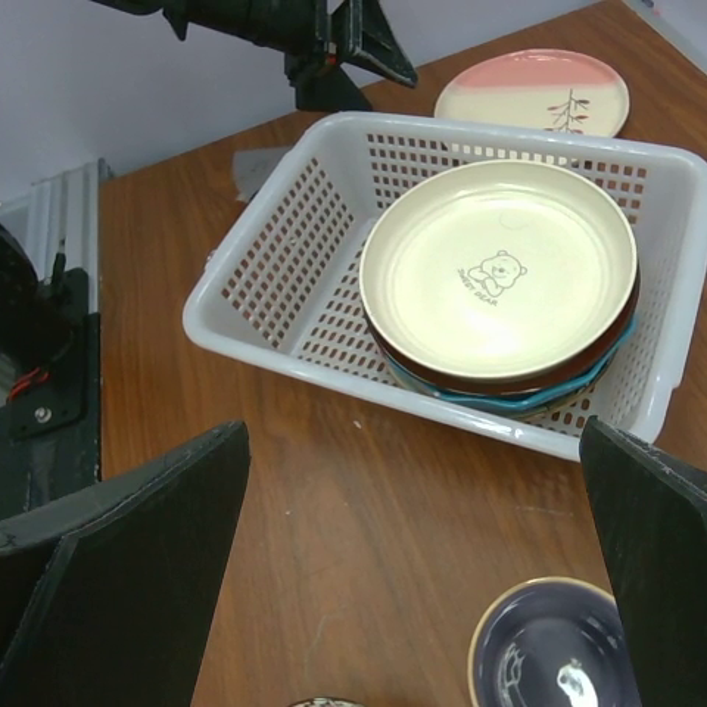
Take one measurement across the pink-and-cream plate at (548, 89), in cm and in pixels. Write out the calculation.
Real size ≈ 19.7 cm
Edges: (454, 79), (627, 98)
Size in pixels = sqrt((627 - 454)^2 + (98 - 79)^2) = 174 px
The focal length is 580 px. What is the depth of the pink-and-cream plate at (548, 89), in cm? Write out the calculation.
Depth = focal length * real size / size in pixels = 580 * 19.7 / 174 = 65.7 cm
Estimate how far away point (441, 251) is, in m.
0.454
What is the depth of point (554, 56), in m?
0.673
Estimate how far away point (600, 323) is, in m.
0.382
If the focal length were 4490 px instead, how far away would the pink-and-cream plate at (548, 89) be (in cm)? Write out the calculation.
Depth = focal length * real size / size in pixels = 4490 * 19.7 / 174 = 508.4 cm
